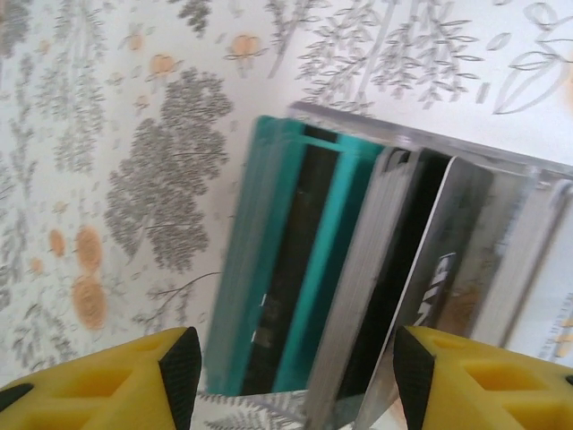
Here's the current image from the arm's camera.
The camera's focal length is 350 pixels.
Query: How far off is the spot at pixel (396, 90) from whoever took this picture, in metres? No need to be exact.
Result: around 0.15 m
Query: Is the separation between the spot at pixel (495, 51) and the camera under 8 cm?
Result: no
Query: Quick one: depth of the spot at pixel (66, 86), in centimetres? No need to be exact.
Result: around 25 cm
